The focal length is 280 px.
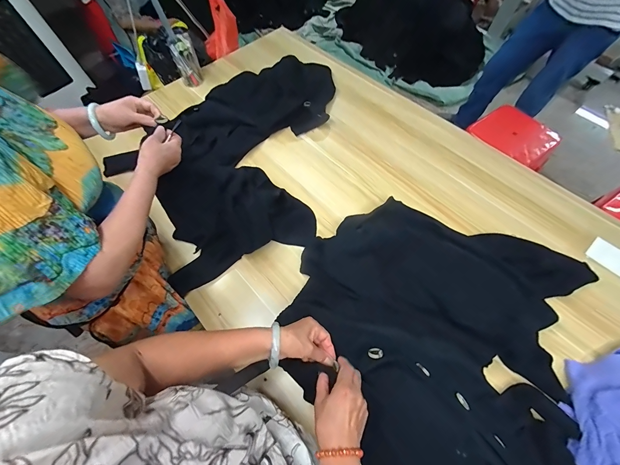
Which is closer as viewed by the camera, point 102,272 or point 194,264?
point 102,272

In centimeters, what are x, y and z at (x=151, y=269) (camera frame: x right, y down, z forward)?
(-35.3, 8.3, 61.7)

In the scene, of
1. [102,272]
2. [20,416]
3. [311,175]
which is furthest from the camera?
[311,175]

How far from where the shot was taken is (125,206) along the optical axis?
1.450 ft

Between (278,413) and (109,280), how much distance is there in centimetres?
32.4

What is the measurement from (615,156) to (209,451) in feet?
8.687

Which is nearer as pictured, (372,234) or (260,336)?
(260,336)

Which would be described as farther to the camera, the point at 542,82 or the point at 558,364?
the point at 542,82

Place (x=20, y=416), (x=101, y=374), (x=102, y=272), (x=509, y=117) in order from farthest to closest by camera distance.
(x=509, y=117), (x=102, y=272), (x=101, y=374), (x=20, y=416)

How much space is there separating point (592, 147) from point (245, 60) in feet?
7.395

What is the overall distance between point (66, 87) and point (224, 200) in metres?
1.585

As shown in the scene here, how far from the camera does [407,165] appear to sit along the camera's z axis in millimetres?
873

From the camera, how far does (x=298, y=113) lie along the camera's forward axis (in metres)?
0.927

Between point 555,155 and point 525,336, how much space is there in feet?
6.596

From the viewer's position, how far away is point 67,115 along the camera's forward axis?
526 mm

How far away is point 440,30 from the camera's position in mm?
2028

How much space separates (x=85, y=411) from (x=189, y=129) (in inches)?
34.84

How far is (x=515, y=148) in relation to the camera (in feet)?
4.087

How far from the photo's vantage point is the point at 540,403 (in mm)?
546

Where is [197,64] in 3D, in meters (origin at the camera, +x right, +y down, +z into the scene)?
(-0.425, -0.635, 1.044)

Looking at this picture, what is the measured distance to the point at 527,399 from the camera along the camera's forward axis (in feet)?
1.806

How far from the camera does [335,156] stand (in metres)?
0.914

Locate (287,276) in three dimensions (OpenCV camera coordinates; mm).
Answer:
(-58, 113, 710)
